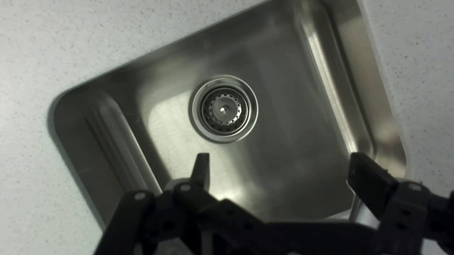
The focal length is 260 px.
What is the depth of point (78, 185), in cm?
32.2
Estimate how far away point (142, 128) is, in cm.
46.1
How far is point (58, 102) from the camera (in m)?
0.316
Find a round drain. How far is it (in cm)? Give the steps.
Position in the image: (224, 107)
Edges: (193, 124), (254, 94)
Size in pixels = √((254 − 193)² + (124 − 94)²) = 68 px
True size ≈ 12.1 cm
Depth = focal length × true size / size in pixels = 260 × 12.1 / 68 = 46.3 cm
